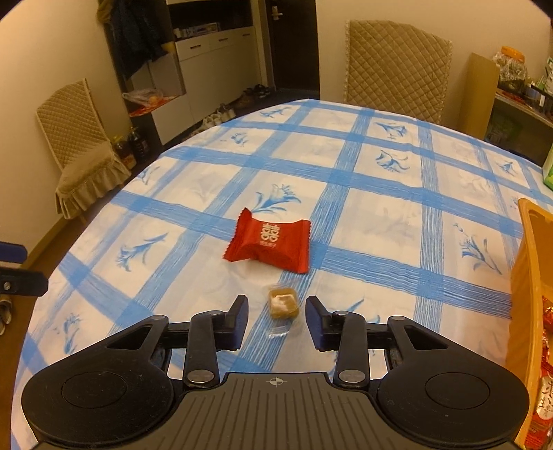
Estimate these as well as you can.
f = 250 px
What's the camera depth reading for the point at <361, 361> in centimetres? Number only. -> 6.3
What's the z-distance of the point at <235, 112> from the camera in centimetres? Number only. -> 240.0
Measure the straight-line distance from the point at <281, 357> to the point at <361, 361>. [centimetres] Number only. -> 11.7
What's farther from the viewpoint: the point at <63, 259> or the point at <281, 357>? -> point at <63, 259>
Tell me whether the point at <261, 89> is closer to the camera than the point at <485, 248>. -> No.
